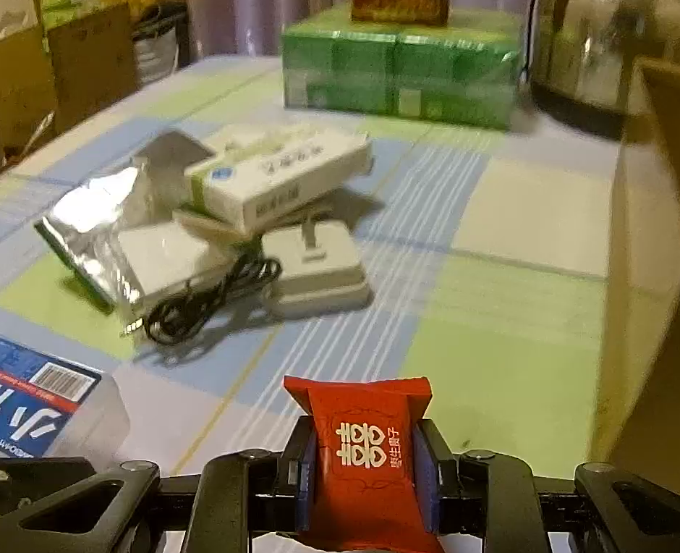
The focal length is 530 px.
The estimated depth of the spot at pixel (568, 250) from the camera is 36.1 cm.
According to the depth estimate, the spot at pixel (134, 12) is 139.6 cm from the camera.
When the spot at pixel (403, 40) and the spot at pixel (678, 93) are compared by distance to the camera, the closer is the spot at pixel (678, 93).
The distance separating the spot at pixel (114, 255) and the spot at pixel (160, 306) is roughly 5.2 cm.
